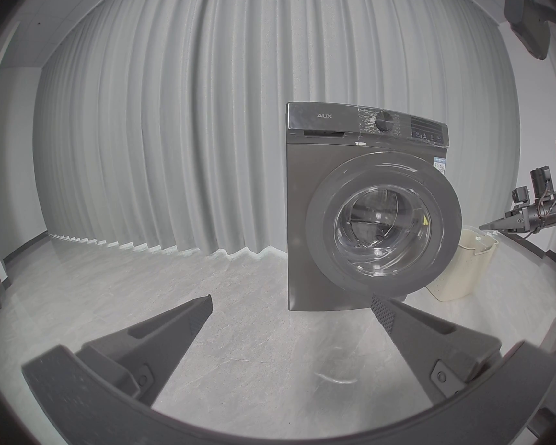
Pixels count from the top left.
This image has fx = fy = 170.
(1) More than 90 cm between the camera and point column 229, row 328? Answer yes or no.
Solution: no
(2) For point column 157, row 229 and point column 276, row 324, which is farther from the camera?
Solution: Point column 157, row 229 lies farther out.
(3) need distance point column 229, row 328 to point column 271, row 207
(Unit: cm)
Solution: Around 73.5 cm, point to point.
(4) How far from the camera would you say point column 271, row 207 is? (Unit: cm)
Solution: 110.5 cm or so.
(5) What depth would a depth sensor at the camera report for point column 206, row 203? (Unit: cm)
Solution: 111.2 cm or so.
